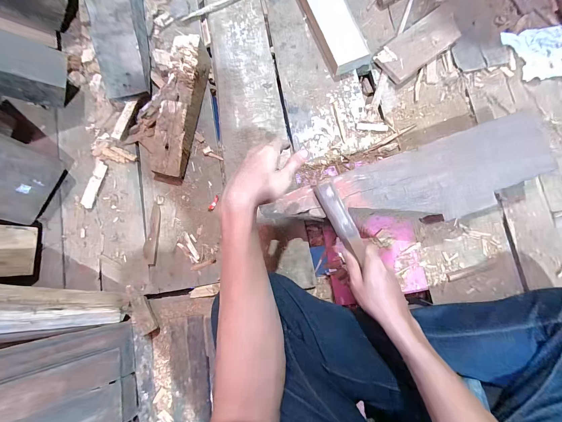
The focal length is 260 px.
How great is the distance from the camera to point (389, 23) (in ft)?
1.987

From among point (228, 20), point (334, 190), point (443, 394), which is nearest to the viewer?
point (443, 394)

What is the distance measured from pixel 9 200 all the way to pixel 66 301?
255 mm

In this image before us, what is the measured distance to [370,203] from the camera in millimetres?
464

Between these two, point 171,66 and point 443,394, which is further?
point 171,66

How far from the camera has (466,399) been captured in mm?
300

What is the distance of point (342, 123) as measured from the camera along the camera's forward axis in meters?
0.572

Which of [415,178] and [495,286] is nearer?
[415,178]

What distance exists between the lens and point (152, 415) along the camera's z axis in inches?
20.35

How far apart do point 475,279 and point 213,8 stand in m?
0.853

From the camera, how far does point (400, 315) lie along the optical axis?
35.5 cm

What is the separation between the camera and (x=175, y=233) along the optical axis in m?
0.558

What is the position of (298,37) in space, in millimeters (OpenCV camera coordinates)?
(41, -408, 608)

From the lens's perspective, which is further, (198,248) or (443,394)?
(198,248)

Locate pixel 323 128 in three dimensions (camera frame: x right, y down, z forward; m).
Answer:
(0.094, -0.183, 0.571)

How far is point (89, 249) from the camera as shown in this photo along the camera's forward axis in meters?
0.561

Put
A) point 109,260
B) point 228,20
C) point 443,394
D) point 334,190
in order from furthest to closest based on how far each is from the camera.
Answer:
point 228,20, point 109,260, point 334,190, point 443,394

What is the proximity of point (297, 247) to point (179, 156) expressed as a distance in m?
0.313

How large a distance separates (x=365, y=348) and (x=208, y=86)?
625 mm

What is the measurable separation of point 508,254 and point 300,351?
1.583 ft

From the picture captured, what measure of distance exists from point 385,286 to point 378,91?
1.430 feet

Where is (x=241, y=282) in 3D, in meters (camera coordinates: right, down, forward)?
(-0.043, 0.078, 0.283)

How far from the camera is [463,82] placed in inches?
22.63
